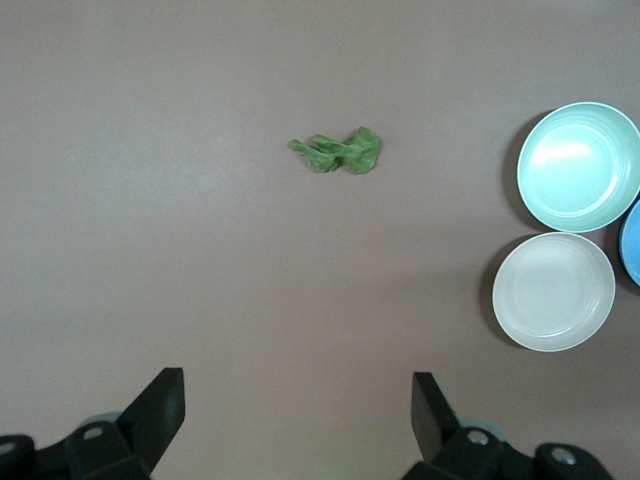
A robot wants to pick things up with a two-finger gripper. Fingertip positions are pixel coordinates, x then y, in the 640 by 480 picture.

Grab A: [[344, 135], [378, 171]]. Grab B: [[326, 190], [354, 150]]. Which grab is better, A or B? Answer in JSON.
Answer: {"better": "A", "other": "finger_hits_object"}

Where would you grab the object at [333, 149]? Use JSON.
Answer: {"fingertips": [[326, 125], [340, 177]]}

